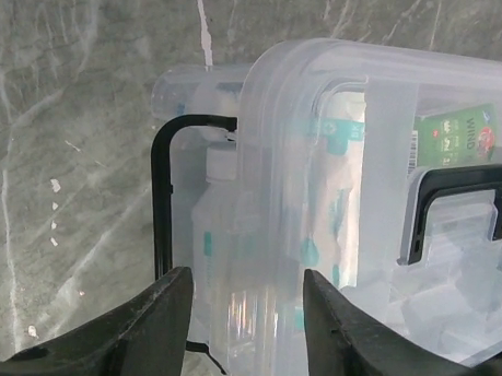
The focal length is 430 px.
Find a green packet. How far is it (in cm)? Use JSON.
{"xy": [455, 138], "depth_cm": 18.3}
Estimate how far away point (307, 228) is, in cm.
14.9
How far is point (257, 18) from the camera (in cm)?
25.7
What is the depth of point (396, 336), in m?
0.09
